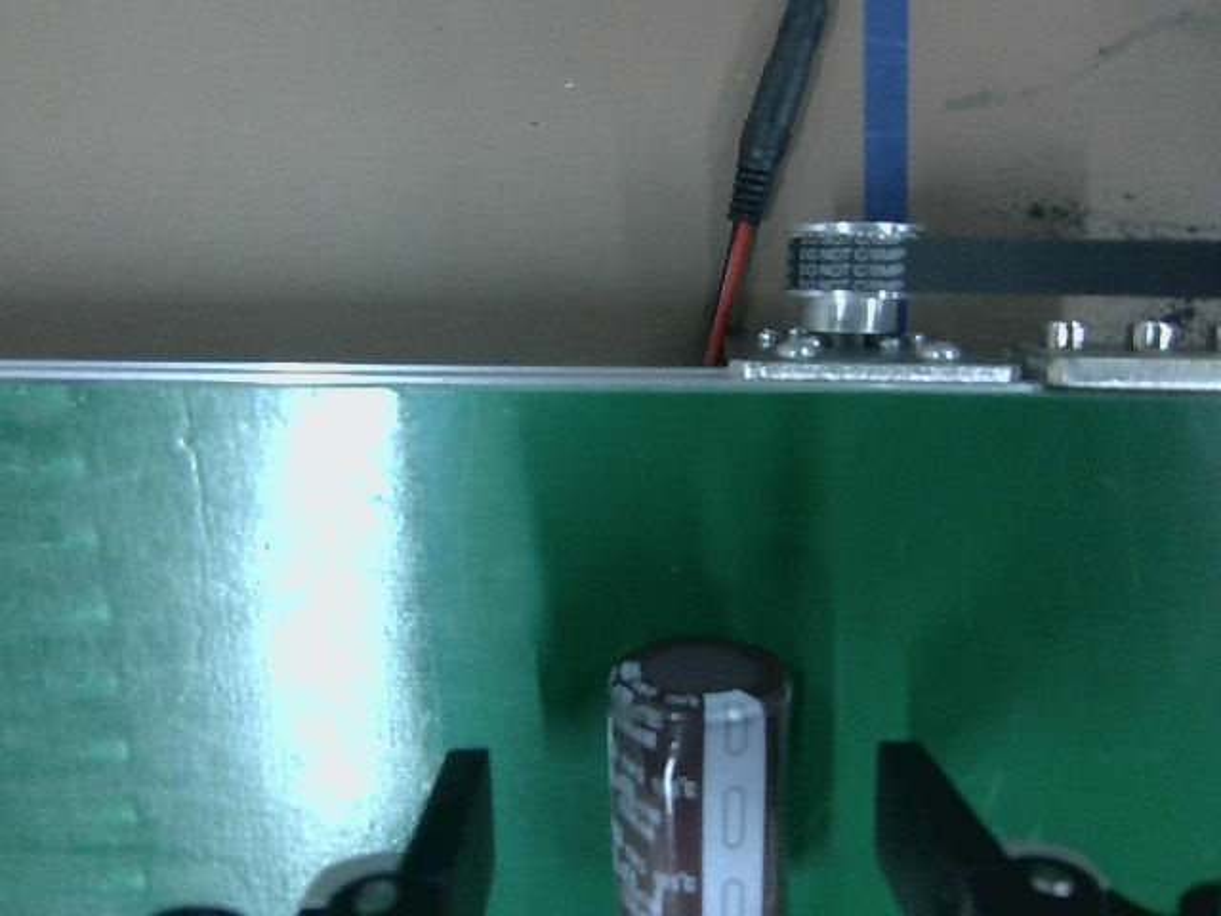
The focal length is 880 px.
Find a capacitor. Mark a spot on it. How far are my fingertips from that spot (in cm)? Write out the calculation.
Where the fingertips would meet: pixel (681, 783), depth ~ 16.0 cm
Capacitor: pixel (697, 720), depth ~ 14.4 cm
Ahead = object depth - fingertip depth = 14.4 - 16.0 = -1.6 cm
Right of the fingertips ~ 0.1 cm
Down from the fingertips ~ -1.6 cm
Total distance = sqrt(ahead**2 + right**2 + down**2) = sqrt((-1.6)**2 + 0.1**2 + (-1.6)**2) = 2.3 cm
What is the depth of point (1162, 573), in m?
0.15
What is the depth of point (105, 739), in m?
0.18
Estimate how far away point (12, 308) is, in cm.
22.9
